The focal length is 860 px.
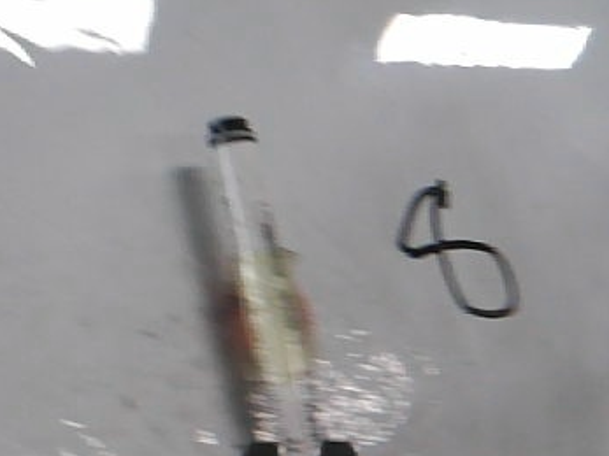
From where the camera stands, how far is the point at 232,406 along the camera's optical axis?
0.28 m

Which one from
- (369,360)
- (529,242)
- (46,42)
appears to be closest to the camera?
(46,42)

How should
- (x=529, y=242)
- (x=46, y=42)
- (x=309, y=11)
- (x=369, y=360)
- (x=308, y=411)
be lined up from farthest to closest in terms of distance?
(x=529, y=242) > (x=309, y=11) > (x=369, y=360) > (x=308, y=411) > (x=46, y=42)

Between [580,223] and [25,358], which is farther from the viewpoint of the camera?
[580,223]

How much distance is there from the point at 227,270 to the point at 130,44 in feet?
0.27

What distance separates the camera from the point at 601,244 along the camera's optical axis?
1.429ft

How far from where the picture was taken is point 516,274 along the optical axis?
0.39 m

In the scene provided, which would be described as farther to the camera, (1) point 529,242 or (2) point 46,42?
(1) point 529,242

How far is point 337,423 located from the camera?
0.990 feet

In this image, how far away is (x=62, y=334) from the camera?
0.25 meters

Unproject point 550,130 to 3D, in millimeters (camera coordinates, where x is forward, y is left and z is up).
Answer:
(432, -122, 48)

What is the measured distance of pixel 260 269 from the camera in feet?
0.97

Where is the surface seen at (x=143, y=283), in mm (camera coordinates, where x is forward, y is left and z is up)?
(268, 50, -17)

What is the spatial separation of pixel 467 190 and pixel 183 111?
0.14 metres

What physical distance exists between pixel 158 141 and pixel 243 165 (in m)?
0.03

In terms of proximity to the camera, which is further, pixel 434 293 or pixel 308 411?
pixel 434 293

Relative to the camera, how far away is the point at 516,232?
39.5cm

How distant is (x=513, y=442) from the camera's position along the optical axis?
1.170 ft

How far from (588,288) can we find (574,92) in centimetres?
10.7

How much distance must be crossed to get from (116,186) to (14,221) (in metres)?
0.04

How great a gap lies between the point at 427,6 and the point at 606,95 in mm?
138

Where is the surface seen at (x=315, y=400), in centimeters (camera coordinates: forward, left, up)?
(29.7, -0.4, -6.0)

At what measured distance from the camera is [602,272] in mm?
430
